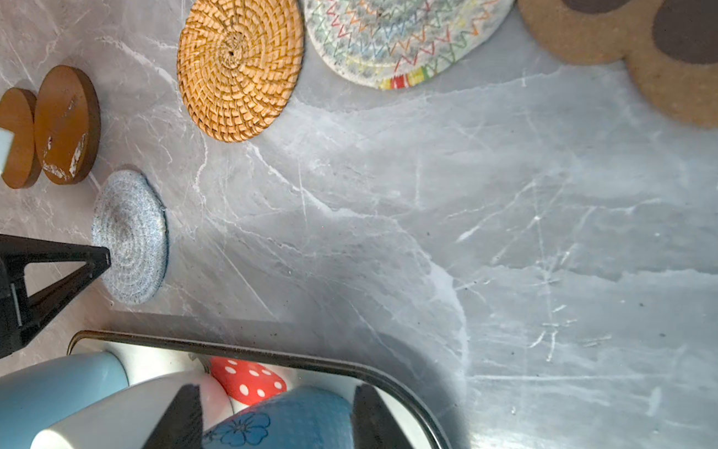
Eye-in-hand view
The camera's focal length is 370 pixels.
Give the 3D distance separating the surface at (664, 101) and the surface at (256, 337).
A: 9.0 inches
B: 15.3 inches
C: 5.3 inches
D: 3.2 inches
A

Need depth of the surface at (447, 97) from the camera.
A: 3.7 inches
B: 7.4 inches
B

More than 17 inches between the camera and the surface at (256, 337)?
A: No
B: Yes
A

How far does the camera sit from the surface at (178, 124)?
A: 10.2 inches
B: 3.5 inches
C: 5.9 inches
A

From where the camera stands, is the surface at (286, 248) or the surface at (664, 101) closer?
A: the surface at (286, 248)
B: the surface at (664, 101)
B

